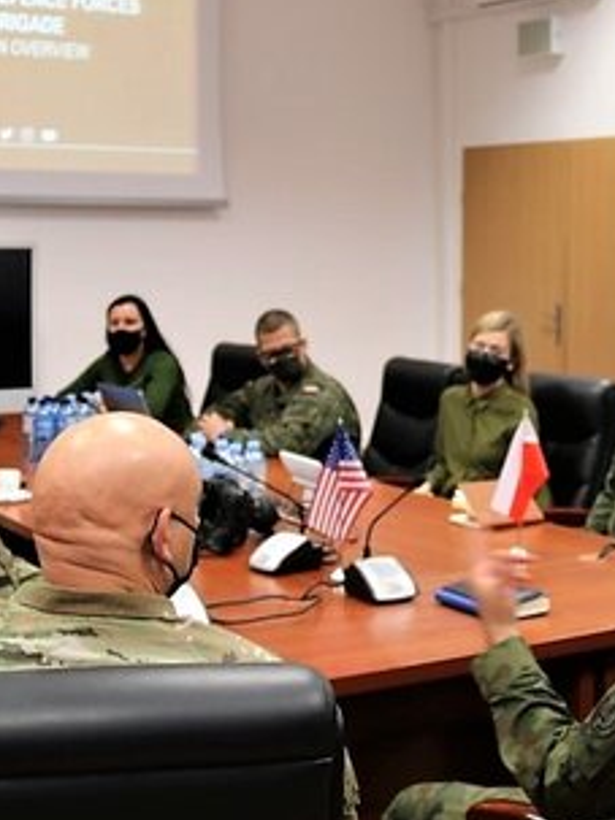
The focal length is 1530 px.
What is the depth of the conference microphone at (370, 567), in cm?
308.4
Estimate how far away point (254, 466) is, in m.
4.391
